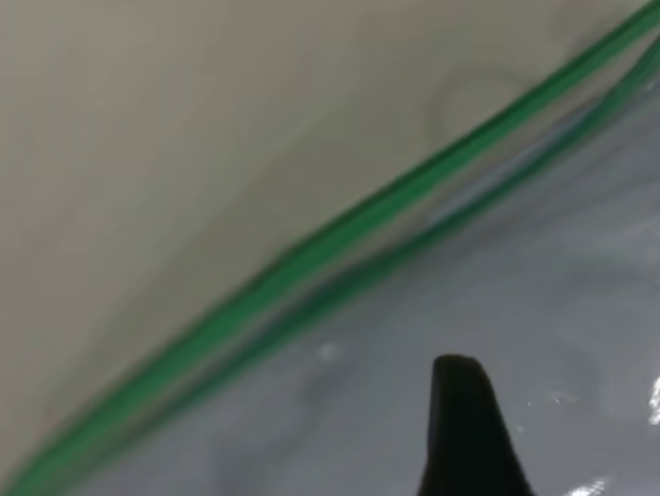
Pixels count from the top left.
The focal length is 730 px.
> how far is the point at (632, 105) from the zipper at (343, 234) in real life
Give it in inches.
Taking depth into account, the zipper at (343, 234) and the point at (632, 105) are 4.8 inches apart.
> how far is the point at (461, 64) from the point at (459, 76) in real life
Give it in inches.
Taking depth into account, the point at (459, 76) and the point at (461, 64) are 0.2 inches apart.
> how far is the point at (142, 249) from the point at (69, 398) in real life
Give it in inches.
Taking depth into account, the point at (69, 398) and the point at (142, 249) are 2.6 inches apart.
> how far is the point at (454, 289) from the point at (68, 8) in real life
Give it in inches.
Taking depth into account, the point at (68, 8) and the point at (454, 289) are 7.7 inches apart.
